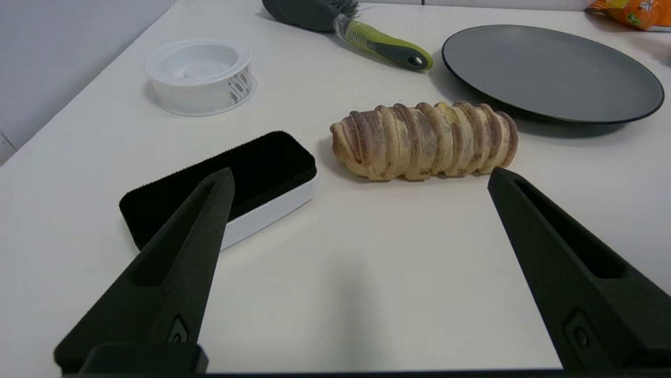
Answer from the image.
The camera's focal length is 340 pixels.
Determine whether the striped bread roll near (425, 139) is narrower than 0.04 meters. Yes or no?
no
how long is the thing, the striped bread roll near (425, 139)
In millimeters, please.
roughly 144 millimeters
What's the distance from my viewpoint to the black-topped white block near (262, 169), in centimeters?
roughly 22.7 centimeters
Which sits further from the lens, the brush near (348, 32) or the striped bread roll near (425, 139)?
the brush
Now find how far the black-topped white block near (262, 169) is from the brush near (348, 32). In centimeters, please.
roughly 27.9 centimeters
